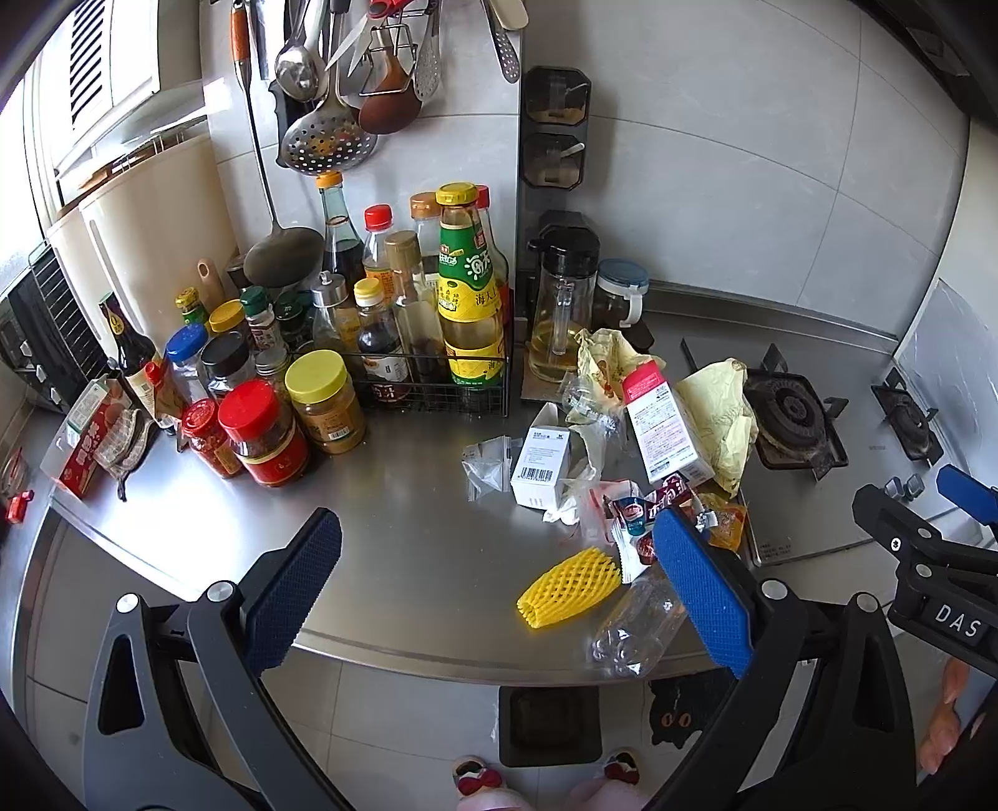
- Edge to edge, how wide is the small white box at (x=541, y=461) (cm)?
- 5.0 cm or so.
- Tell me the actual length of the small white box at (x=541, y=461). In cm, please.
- 8.8 cm or so.
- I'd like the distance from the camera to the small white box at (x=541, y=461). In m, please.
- Looks like 0.370 m.
